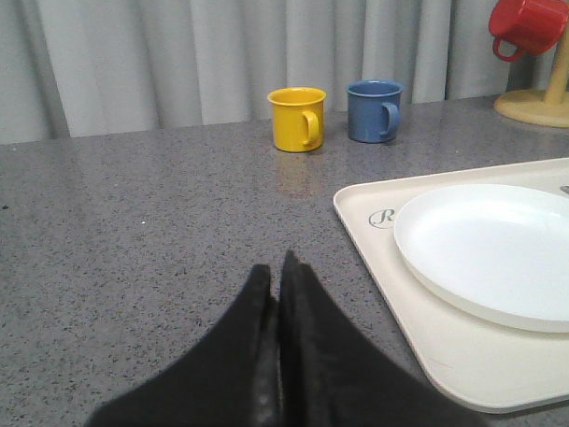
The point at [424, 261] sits 15.0 in from the camera.
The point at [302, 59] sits 27.1 in from the camera.
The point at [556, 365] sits 11.3 in from the camera.
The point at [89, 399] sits 11.2 in from the camera.
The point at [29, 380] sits 11.7 in from the camera.
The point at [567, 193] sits 18.5 in from the camera.
